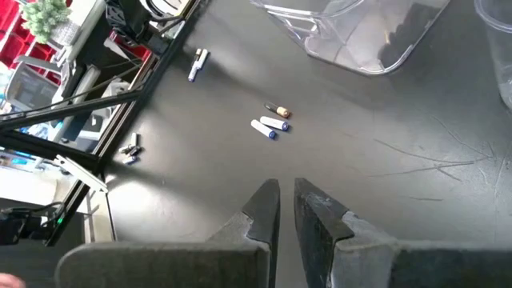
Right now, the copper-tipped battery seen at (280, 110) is 241 mm from the gripper tips.
